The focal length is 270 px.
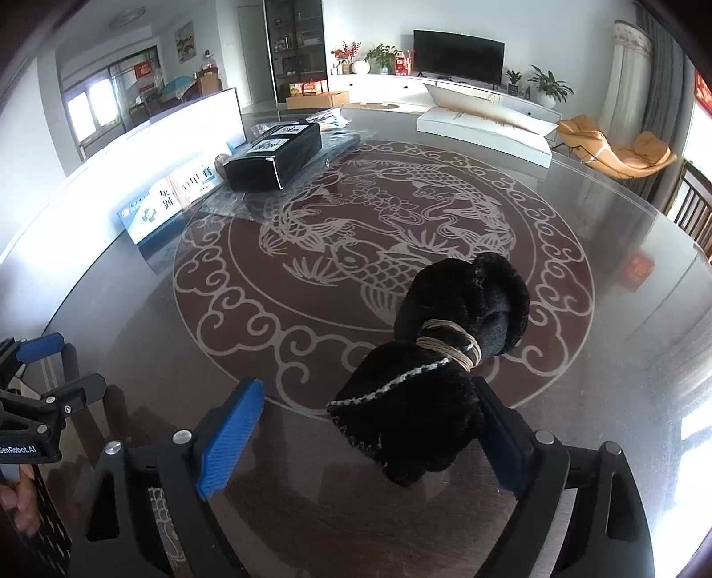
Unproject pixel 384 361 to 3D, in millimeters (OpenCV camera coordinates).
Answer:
(9, 20, 99)

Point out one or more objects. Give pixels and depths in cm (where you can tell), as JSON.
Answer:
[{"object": "tan band", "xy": [458, 358]}, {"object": "table", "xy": [623, 311]}, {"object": "flat white box", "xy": [485, 129], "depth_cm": 30.4}]

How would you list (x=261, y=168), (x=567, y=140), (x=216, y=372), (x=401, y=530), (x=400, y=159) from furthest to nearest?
(x=567, y=140)
(x=400, y=159)
(x=261, y=168)
(x=216, y=372)
(x=401, y=530)

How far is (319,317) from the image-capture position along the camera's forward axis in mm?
149

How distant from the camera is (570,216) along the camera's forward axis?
21.3 cm

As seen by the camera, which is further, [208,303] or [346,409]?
[208,303]

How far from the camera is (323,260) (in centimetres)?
17.6

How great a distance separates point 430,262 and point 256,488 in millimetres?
161

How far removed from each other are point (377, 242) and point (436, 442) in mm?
138

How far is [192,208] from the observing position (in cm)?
24.0

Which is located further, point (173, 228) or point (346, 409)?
point (173, 228)

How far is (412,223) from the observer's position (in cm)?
19.8

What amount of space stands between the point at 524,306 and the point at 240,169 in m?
0.237

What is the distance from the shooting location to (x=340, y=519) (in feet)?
0.285

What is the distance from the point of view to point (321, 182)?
24.5 centimetres

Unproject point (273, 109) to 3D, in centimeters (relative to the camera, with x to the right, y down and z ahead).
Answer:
(-113.1, -255.0, 275.3)

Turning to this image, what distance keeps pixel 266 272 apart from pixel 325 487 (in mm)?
133

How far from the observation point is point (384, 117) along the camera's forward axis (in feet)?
1.342
